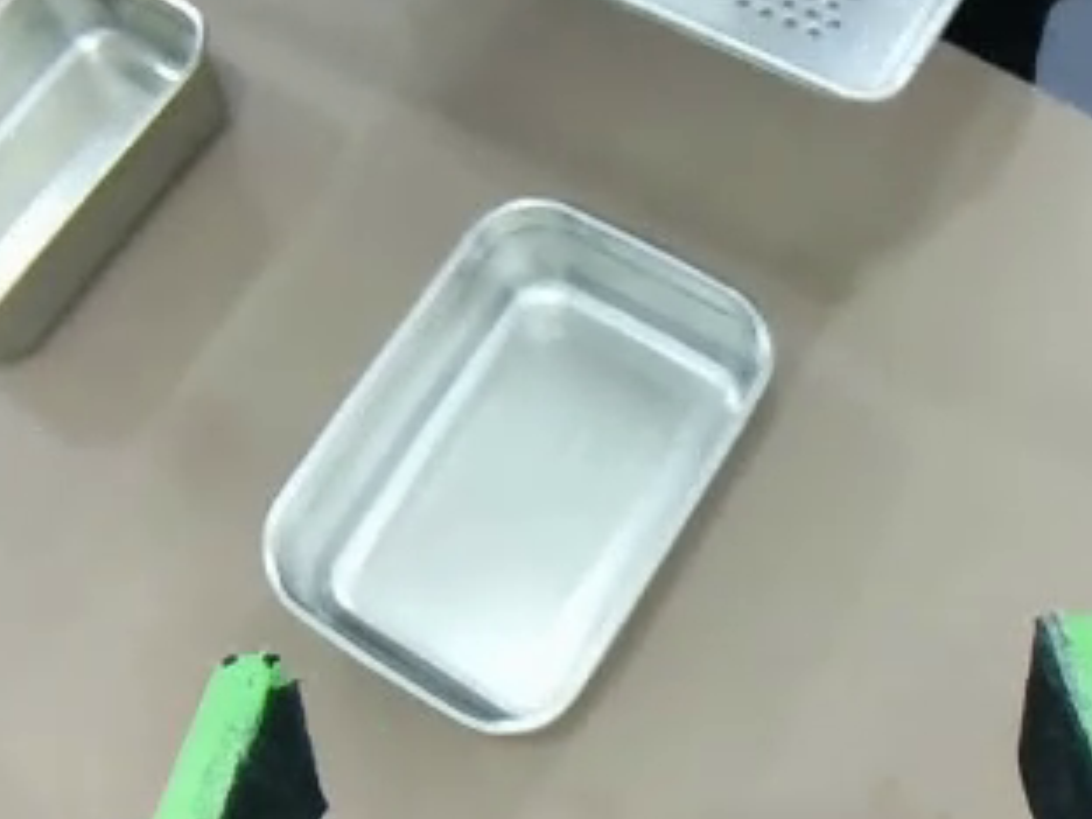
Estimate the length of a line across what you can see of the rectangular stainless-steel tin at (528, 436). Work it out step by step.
True span ≈ 19.2 cm
Endpoints: (383, 670), (647, 245)
Span in pixels = √((647 − 383)² + (670 − 245)²) = 500 px
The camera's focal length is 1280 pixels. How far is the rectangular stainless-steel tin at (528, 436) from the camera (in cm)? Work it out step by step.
Distance = focal length × true span / span in pixels = 1280 × 19.2 / 500 = 49.2 cm
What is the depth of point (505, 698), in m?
0.471
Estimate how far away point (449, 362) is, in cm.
52.5
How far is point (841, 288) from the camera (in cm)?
53.1
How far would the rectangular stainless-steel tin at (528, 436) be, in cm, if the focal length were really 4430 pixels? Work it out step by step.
Distance = focal length × true span / span in pixels = 4430 × 19.2 / 500 = 170.1 cm
